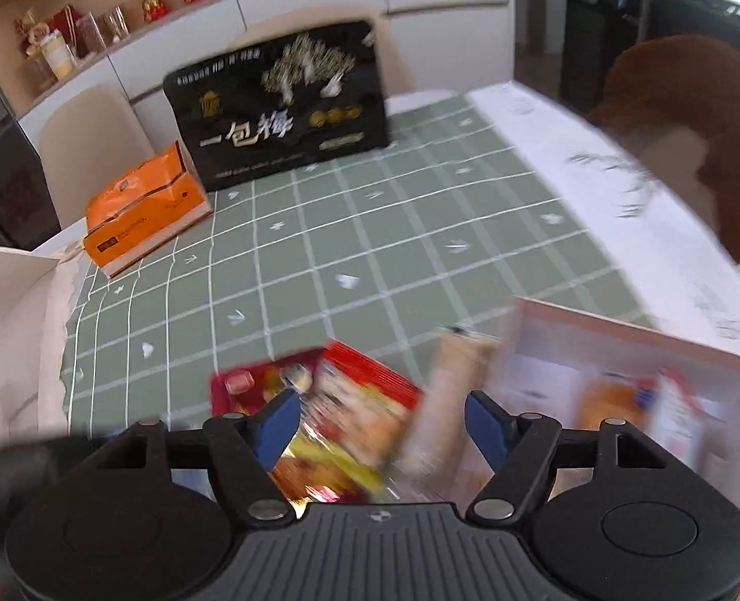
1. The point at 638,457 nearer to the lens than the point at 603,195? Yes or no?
yes
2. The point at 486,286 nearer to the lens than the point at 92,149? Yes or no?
yes
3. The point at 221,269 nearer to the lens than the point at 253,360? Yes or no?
no
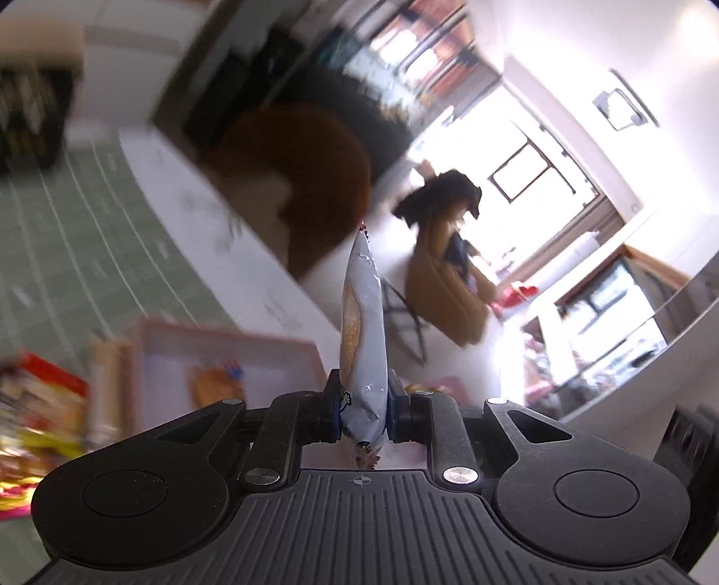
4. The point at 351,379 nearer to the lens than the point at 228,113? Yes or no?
yes
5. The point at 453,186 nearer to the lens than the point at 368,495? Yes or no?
no
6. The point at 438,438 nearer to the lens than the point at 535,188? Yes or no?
yes
